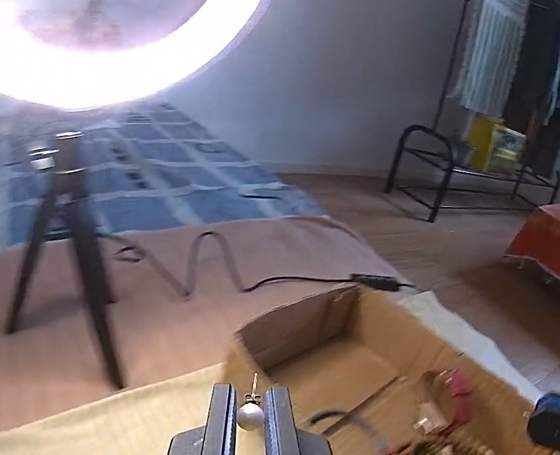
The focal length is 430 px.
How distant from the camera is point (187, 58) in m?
0.288

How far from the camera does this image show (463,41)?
1.698 metres

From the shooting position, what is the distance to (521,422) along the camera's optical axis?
0.296 metres

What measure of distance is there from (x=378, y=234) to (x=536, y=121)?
1.373 m

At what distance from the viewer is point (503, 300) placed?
1.332m

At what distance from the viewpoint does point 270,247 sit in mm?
574

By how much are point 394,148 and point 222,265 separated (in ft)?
6.539

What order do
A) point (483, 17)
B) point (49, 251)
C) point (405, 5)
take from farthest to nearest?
point (405, 5) > point (483, 17) > point (49, 251)

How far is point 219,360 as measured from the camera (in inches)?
14.37

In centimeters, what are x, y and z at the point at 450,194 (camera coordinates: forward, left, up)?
(235.5, -99.3, 21.8)

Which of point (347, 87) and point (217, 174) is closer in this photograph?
point (217, 174)

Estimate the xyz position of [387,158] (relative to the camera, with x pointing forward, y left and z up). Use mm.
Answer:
(2317, -603, 393)

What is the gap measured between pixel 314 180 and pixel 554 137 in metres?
1.519

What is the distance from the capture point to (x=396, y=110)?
86.25 inches

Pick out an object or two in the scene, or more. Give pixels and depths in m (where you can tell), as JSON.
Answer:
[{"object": "cardboard box", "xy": [314, 331], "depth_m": 0.385}, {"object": "pearl earring", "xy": [250, 416]}]

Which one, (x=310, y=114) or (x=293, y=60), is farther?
(x=310, y=114)

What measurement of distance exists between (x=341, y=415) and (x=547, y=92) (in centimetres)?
222.2

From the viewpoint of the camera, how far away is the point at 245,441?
28.3 cm
